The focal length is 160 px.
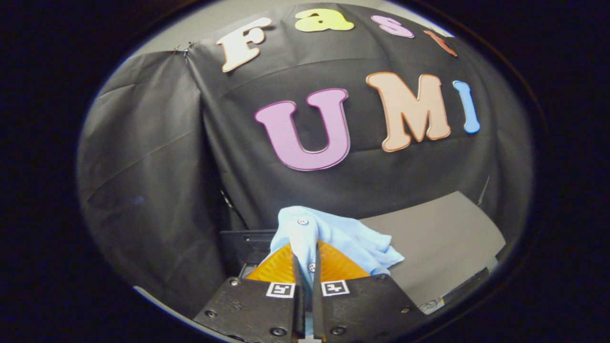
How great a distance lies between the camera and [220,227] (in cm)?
56.7

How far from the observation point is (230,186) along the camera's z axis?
0.603 meters

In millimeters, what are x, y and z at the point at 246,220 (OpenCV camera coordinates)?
(-298, 235, 676)

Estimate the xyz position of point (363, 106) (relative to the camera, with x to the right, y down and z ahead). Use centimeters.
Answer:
(16.9, -25.2, 41.4)

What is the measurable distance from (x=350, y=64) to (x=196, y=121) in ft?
1.945

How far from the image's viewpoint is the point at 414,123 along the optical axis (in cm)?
41.0

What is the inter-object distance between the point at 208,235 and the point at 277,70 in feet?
2.418

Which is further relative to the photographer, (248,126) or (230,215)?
(230,215)

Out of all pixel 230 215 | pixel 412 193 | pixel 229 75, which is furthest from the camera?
pixel 230 215

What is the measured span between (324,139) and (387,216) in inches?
15.09

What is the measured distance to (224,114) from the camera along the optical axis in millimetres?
494

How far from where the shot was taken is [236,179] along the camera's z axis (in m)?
0.594

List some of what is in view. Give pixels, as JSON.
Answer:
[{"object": "black cloth wall", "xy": [152, 157]}, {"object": "light blue buttoned garment", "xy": [333, 236]}]

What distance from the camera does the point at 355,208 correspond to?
2.011 feet

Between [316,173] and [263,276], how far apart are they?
50.2 cm

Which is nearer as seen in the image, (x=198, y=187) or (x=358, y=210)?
(x=198, y=187)

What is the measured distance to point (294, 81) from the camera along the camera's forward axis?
1.334ft

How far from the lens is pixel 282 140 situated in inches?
20.50
